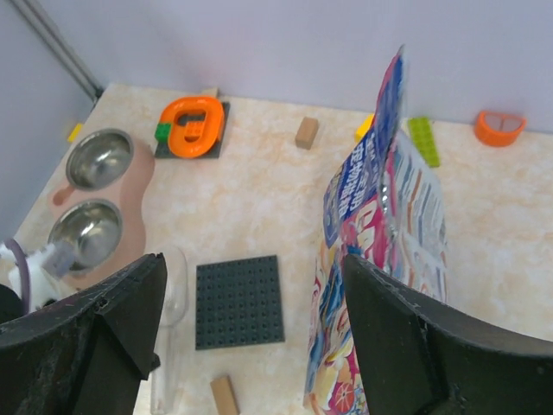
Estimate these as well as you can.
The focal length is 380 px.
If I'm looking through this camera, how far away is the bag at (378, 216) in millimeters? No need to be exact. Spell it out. two hundred sixty millimetres
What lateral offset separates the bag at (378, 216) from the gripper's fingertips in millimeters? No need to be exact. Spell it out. right eighty-six millimetres
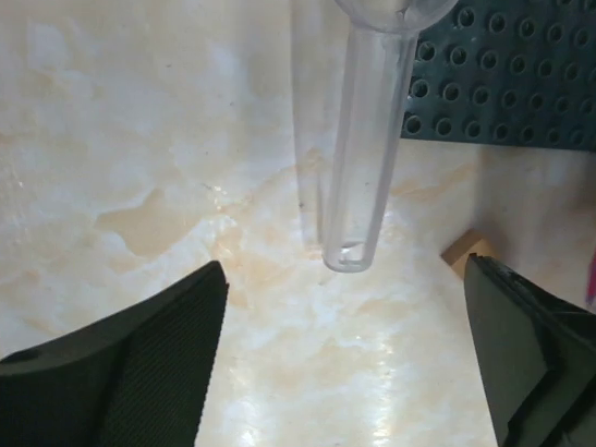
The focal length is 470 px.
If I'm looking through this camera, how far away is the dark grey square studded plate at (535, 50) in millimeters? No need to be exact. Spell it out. two hundred twenty-five millimetres
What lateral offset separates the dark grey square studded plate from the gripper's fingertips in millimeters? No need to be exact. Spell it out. right eighty-eight millimetres
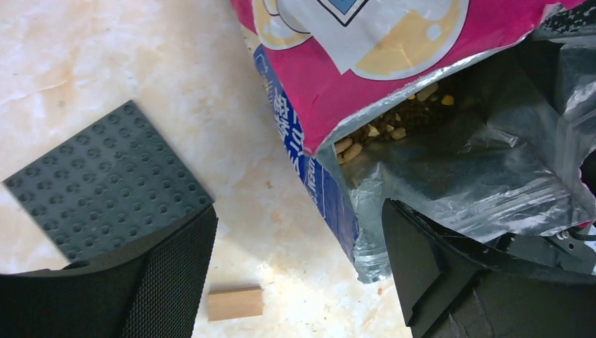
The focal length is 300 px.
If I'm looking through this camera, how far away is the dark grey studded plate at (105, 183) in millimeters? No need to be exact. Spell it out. two hundred seventy-five millimetres
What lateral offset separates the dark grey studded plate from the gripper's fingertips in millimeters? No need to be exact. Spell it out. left one hundred eighty millimetres
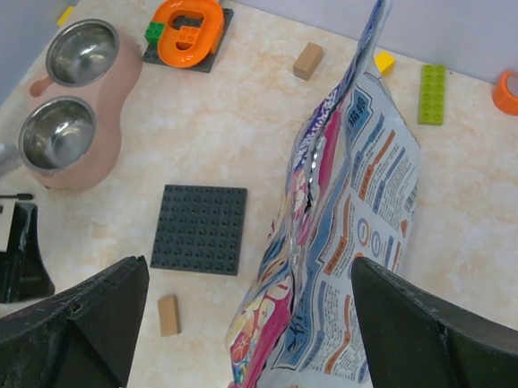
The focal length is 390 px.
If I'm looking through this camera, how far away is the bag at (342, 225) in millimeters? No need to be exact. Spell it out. two hundred ninety-four millimetres
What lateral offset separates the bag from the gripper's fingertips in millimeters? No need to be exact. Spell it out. right seventy millimetres
